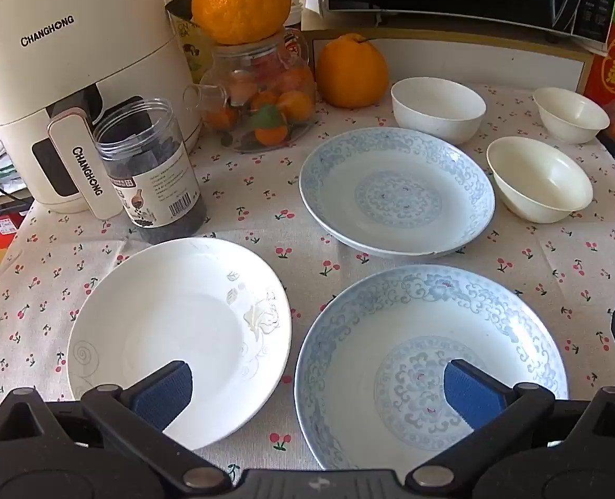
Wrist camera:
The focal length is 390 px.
Question: Point to a jar, then give the depth in metres.
Answer: (148,163), 0.286 metres

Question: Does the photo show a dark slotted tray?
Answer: No.

Question: Quick one: depth of the white plate at (180,331)? Tell me briefly.
Answer: About 0.284 metres from the camera.

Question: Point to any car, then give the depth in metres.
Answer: I can't tell, because I don't see any car.

Question: Find the air fryer. Give the pixel, then the depth in metres.
Answer: (65,64), 0.275 metres

